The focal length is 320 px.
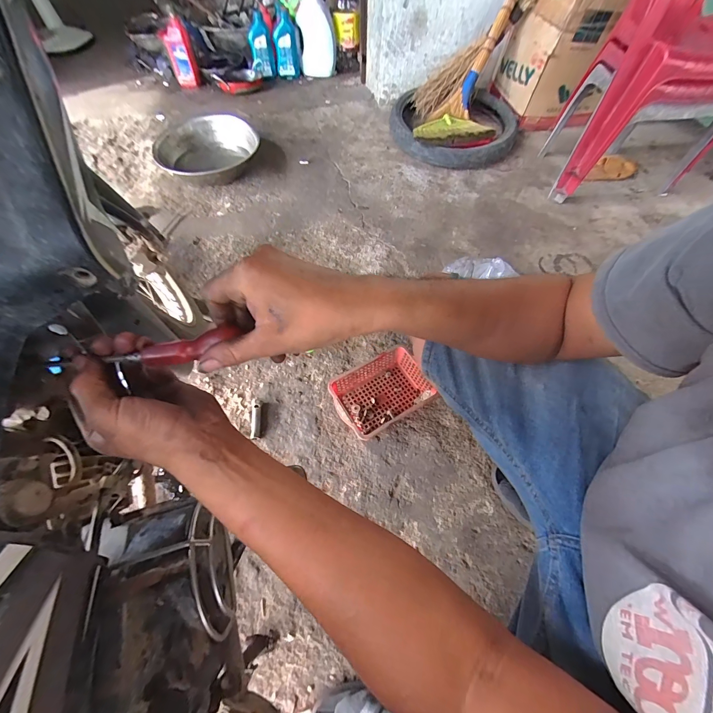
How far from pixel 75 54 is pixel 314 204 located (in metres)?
1.79

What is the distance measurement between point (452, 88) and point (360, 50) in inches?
20.44

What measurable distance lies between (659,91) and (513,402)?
3.420 ft

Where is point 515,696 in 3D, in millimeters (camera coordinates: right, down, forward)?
(99, 211, 199)

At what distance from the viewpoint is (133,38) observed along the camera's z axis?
163.4 centimetres

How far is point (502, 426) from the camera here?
408 millimetres

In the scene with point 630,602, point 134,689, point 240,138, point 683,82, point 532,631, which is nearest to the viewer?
point 630,602

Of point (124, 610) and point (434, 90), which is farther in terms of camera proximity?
point (434, 90)

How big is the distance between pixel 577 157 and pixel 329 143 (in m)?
0.88

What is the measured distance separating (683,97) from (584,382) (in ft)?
3.46

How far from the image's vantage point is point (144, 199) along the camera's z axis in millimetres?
1151

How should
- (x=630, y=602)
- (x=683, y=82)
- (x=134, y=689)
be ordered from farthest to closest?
(x=683, y=82)
(x=134, y=689)
(x=630, y=602)

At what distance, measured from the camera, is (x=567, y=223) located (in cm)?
111.7

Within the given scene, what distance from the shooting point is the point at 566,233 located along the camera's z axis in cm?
108.6

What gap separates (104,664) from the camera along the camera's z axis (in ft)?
0.89

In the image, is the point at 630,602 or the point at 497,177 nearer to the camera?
the point at 630,602

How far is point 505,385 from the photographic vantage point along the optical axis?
41.8 cm

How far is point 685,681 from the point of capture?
17.3 centimetres

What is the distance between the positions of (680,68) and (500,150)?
0.51m

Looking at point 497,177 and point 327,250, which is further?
point 497,177

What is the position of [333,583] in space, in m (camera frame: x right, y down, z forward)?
(-0.018, 0.171, 0.242)

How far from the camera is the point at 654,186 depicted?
1.18 meters

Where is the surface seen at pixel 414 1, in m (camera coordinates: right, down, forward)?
(0.207, -1.272, 1.151)
